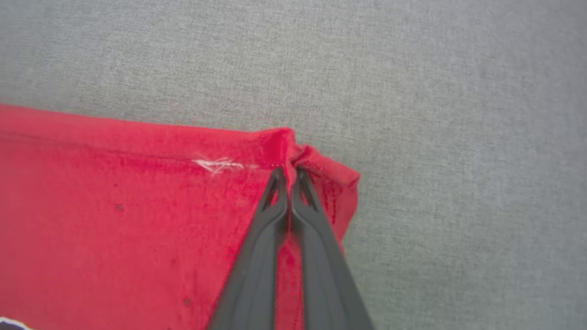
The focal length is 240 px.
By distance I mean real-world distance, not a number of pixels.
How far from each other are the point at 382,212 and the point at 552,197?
114 millimetres

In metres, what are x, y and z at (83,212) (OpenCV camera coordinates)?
(-0.125, 0.028, 0.137)

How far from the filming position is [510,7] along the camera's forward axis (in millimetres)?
187

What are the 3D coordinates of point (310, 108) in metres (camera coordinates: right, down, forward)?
(0.010, -0.036, 0.155)

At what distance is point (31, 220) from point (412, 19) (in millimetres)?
286

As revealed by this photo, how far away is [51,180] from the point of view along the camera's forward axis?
0.139m

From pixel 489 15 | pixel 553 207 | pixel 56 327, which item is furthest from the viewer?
pixel 489 15

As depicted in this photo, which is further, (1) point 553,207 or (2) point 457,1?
(2) point 457,1

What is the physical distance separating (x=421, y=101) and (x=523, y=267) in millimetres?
119

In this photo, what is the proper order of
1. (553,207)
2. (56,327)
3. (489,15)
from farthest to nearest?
(489,15), (553,207), (56,327)

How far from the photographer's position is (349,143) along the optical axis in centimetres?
15.2

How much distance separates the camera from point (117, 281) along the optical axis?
0.132 meters

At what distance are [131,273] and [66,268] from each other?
0.040 meters

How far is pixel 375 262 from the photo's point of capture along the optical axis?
0.140m

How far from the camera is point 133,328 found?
0.128 meters

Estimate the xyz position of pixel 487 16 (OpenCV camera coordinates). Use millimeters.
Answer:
(150, -114, 182)

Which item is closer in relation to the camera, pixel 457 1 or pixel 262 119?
pixel 262 119

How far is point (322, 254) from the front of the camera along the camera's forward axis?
6.6cm

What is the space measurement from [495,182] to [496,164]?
0.012 m

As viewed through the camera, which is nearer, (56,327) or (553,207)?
(56,327)

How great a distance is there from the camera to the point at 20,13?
0.168 m

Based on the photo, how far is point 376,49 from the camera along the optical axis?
0.551ft

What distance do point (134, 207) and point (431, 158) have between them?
182 mm
